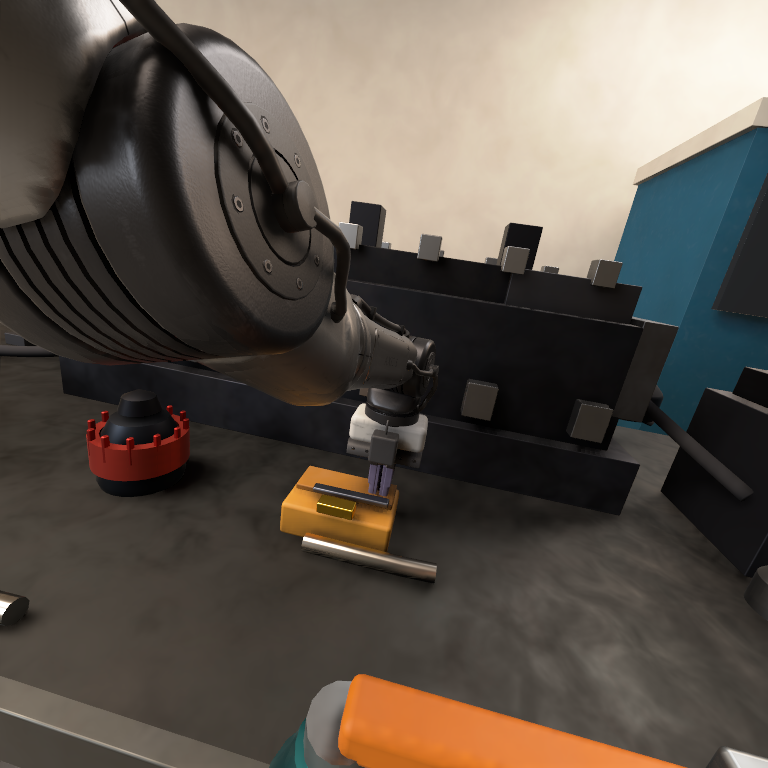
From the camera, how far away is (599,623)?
0.409m

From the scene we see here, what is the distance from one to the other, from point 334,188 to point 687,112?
1987 millimetres

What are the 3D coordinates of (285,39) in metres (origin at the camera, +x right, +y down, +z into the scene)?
(-0.583, -2.039, 2.172)

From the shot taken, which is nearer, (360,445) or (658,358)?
(360,445)

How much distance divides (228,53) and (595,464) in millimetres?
674

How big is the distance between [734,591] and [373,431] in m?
0.529

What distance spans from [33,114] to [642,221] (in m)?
2.354

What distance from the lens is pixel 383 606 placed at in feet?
1.277

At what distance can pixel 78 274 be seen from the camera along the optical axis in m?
0.101

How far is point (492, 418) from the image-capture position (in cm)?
64.2

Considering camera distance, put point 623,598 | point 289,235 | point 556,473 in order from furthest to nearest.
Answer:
point 556,473
point 623,598
point 289,235

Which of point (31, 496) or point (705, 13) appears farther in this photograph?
point (705, 13)

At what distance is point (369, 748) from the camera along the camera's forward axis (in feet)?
0.537

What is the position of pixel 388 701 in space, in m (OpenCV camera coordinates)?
(0.002, 0.153, 0.176)

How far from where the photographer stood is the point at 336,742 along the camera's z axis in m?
0.173

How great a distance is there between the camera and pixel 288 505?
0.455 metres

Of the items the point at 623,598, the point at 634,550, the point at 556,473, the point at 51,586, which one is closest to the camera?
the point at 51,586

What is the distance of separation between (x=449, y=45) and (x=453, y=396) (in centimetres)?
238.6

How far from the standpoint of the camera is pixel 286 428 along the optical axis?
682 millimetres

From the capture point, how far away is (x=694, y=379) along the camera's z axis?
4.733 ft

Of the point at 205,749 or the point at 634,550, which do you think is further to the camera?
the point at 634,550

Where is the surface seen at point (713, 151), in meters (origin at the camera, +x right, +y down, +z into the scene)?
(1.257, -0.887, 1.400)

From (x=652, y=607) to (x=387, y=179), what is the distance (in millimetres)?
2426
